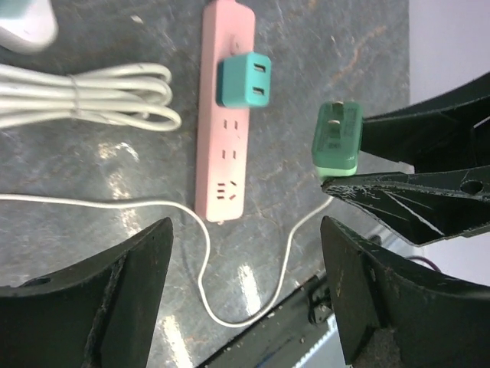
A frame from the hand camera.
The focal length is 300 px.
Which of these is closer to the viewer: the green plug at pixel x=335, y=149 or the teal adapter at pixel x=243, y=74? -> The green plug
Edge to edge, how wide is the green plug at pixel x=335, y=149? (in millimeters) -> About 27 millimeters
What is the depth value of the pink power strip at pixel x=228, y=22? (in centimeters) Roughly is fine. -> About 27 centimeters
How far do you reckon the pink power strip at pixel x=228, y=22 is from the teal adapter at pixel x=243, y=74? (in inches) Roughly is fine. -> About 3 inches
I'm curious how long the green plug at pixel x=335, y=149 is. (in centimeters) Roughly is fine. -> About 5 centimeters
